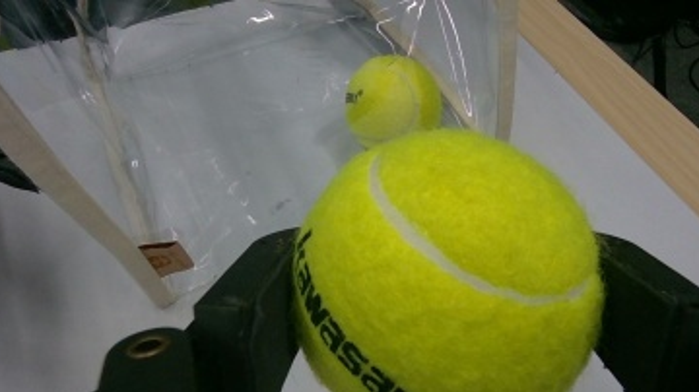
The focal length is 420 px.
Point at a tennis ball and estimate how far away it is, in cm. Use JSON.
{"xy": [447, 286], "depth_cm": 6.8}
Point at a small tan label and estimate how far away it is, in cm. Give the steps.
Pixel: (171, 261)
Opposite edges: (150, 261), (185, 251)
Apparent size = sqrt((185 - 150)^2 + (261 - 251)^2) = 36 px
Physical size: about 1.8 cm
Distance = focal length * physical size / apparent size = 420 * 1.8 / 36 = 21.0 cm
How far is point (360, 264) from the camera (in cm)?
7.2
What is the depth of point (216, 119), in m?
0.32
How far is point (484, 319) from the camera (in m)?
0.07
